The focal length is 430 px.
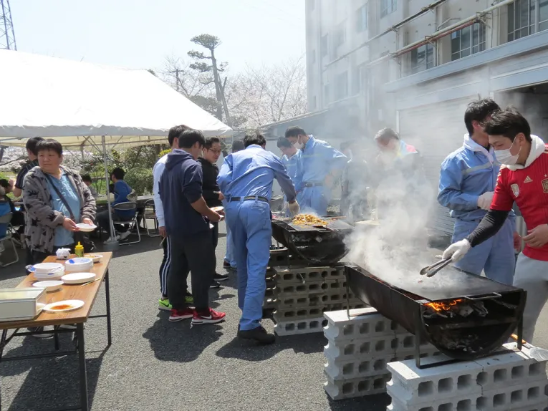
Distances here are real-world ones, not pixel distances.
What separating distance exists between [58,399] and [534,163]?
352cm

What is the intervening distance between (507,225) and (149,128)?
7616 millimetres

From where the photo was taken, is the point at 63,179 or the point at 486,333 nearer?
the point at 486,333

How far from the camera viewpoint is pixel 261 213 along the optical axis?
4.00 metres

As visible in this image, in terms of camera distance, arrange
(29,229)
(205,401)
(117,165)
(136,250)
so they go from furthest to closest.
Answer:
(117,165), (136,250), (29,229), (205,401)

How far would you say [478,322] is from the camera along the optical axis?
245 cm

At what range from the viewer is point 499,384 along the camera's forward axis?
2444mm

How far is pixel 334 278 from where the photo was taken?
429 centimetres

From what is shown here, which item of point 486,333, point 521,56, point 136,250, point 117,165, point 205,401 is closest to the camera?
point 486,333

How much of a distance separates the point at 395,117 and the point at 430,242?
3.10 m

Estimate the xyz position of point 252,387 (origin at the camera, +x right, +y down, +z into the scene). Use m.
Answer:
(-0.16, 1.35, 3.23)

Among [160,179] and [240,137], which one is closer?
[160,179]

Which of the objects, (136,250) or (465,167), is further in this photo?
(136,250)

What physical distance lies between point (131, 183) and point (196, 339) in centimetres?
1220

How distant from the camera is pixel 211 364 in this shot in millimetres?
3622

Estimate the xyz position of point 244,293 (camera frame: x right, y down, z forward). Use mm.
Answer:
(-291, 873, 4289)

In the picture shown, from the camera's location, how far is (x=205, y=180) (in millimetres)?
5839

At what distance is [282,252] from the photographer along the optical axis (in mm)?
5029

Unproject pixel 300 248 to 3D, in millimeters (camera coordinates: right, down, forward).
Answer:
(257, 415, 4238)

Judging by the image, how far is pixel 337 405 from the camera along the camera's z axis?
296cm

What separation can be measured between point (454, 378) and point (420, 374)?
0.20 metres

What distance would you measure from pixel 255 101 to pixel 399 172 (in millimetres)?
34392

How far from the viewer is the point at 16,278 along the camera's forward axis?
6.74 meters
